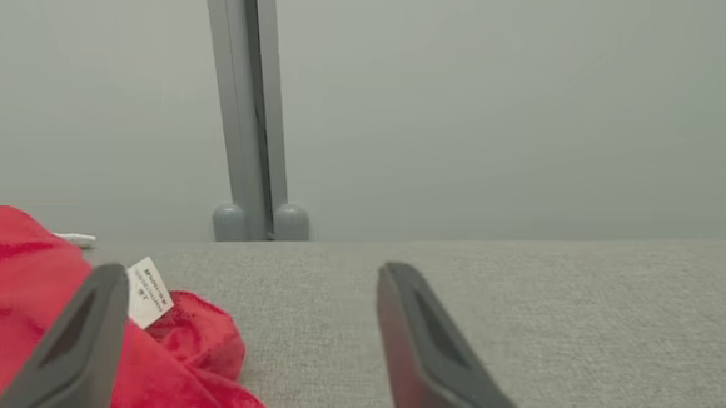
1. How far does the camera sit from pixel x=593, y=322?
It's roughly 304 mm from the lens.
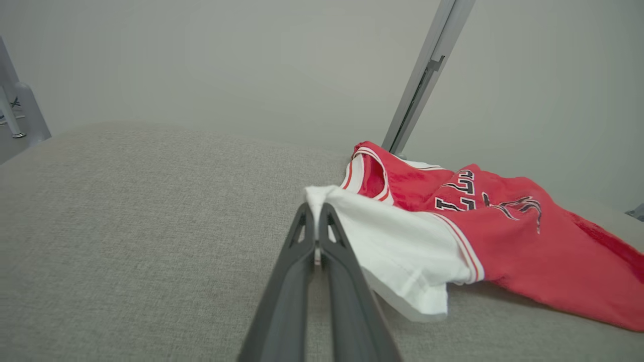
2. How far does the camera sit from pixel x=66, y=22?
It's roughly 491 mm from the lens.
